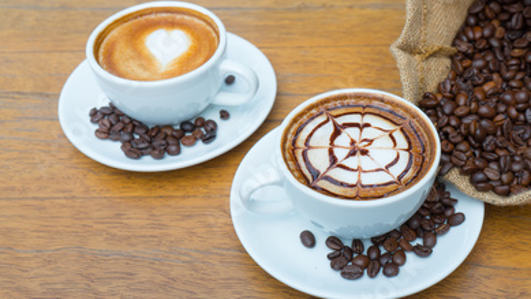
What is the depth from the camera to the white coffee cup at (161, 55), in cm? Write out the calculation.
Edge pixels: (91, 69), (252, 69)
Real size across the line of sight ≈ 10.3 cm
Apparent size = 252 − 91 = 161 px
Focal length ≈ 1000 px
Depth = focal length × real size ÷ apparent size = 1000 × 10.3 ÷ 161 = 64.0 cm
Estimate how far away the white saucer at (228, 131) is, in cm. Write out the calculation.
Edge pixels: (61, 128), (276, 86)
Real size across the line of sight ≈ 14.5 cm
Apparent size = √((276 − 61)² + (128 − 86)²) = 219 px
Depth = focal length × real size ÷ apparent size = 1000 × 14.5 ÷ 219 = 66.2 cm
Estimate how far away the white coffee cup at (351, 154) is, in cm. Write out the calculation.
Edge pixels: (239, 185), (434, 183)
Real size across the line of sight ≈ 10.8 cm
Apparent size = √((434 − 239)² + (185 − 183)²) = 195 px
Depth = focal length × real size ÷ apparent size = 1000 × 10.8 ÷ 195 = 55.4 cm
